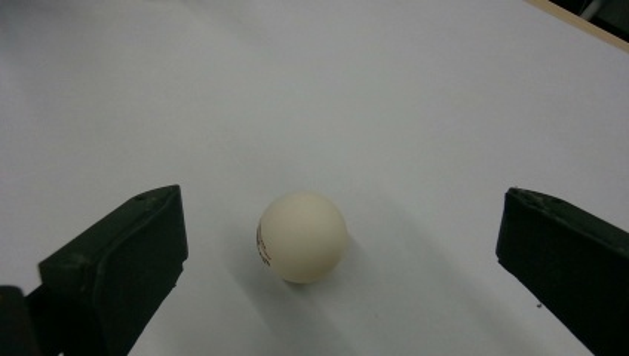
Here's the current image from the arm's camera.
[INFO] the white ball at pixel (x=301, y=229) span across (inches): 1.4
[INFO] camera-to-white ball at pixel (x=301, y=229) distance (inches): 5.0
